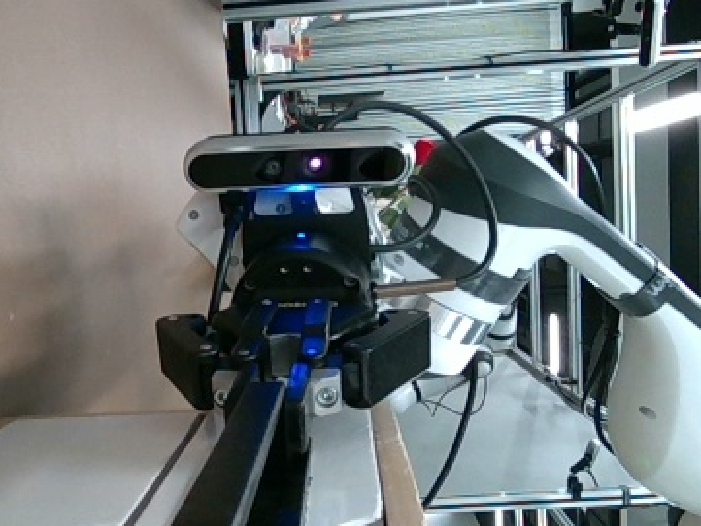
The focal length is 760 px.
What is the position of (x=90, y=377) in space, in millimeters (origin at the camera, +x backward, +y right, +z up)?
(-566, -202, -89)

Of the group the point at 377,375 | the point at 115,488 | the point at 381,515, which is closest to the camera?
the point at 381,515

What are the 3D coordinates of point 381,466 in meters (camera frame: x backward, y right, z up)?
(-0.270, 0.011, -0.073)

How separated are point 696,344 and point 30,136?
18.28 inches

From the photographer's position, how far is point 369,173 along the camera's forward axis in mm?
371

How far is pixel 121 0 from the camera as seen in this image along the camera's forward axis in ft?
2.38

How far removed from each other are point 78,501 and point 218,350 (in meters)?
0.09

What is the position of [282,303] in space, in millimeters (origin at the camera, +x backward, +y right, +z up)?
(-348, -32, -19)

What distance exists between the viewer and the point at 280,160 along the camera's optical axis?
36.9 centimetres

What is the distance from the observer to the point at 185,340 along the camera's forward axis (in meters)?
0.33

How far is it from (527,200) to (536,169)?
0.072 ft

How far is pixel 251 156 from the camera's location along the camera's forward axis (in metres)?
0.37

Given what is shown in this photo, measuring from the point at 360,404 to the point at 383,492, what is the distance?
6.9cm

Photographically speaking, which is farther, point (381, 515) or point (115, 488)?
point (115, 488)

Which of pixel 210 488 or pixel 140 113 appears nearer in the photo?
pixel 210 488

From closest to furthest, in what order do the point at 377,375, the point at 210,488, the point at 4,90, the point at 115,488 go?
1. the point at 210,488
2. the point at 115,488
3. the point at 377,375
4. the point at 4,90

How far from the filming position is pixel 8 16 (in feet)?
1.51

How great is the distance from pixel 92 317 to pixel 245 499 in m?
0.47

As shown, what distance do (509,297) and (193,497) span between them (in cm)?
38.9

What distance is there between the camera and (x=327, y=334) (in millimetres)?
315

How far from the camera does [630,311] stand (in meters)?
0.53

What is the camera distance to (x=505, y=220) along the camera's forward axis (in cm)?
49.1
